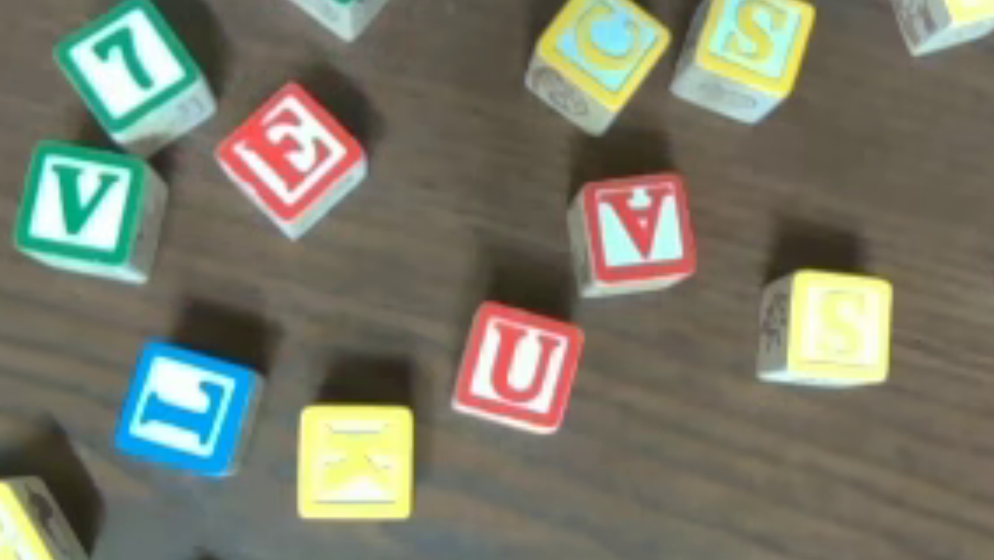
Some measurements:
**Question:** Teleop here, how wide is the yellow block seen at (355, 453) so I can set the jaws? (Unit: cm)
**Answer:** 3.0 centimetres.

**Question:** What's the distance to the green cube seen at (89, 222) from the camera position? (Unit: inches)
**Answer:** 12.0 inches.

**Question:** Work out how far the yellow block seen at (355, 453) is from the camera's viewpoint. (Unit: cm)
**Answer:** 30.8 centimetres.

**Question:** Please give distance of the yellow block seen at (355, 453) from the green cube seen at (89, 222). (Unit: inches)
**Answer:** 3.7 inches.

